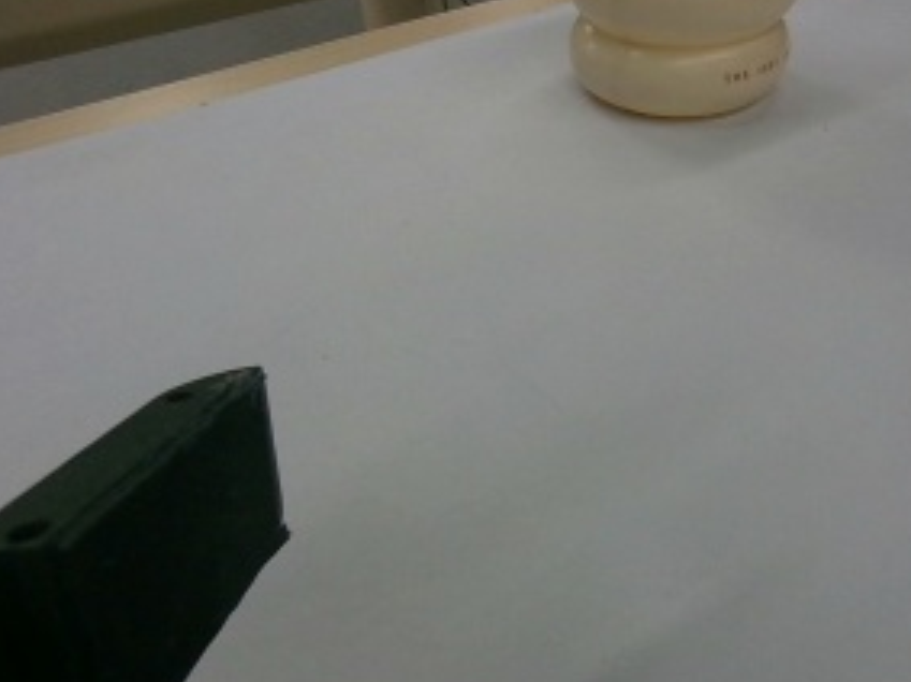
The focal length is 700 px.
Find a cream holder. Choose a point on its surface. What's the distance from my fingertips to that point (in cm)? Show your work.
Where the fingertips would meet: at (619, 384), depth ≈ 11.4 cm
Cream holder: at (680, 30), depth ≈ 28.8 cm
Ahead = object depth - fingertip depth = 28.8 - 11.4 = 17.4 cm
Right of the fingertips ≈ 4.0 cm
Down from the fingertips ≈ -13.5 cm
Straight-line distance = sqrt(ahead^2 + right^2 + down^2) = sqrt(17.4^2 + 4.0^2 + (-13.5)^2) = 22.4 cm
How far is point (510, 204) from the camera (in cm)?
27.8
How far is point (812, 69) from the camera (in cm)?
36.0
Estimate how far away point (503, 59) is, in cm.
38.0
